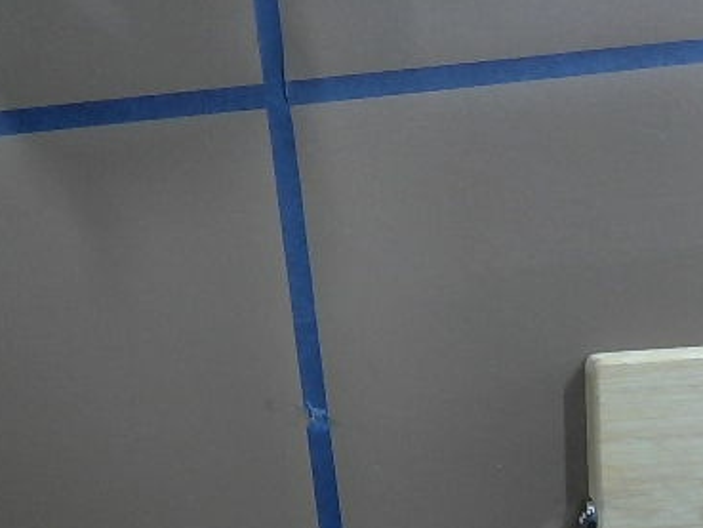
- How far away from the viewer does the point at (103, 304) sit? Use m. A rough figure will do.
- 0.37 m
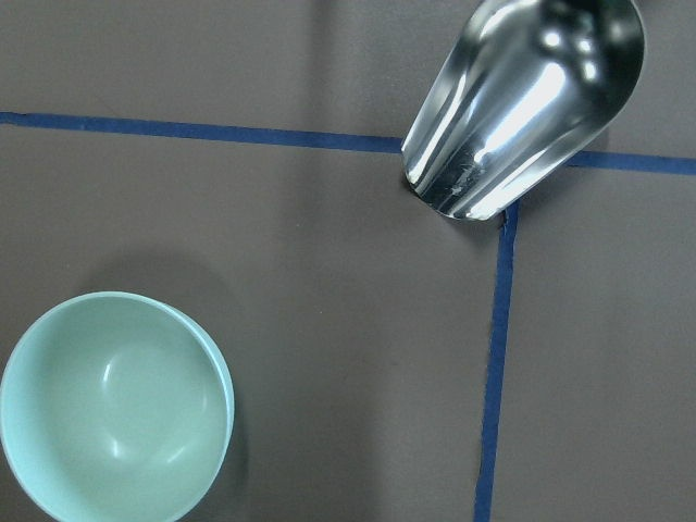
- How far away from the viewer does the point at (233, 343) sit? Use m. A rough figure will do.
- 0.33 m
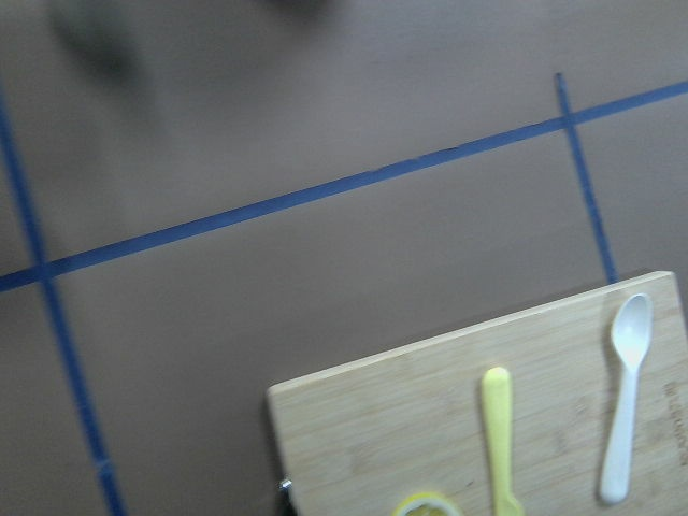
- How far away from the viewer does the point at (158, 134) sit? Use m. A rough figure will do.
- 0.35 m
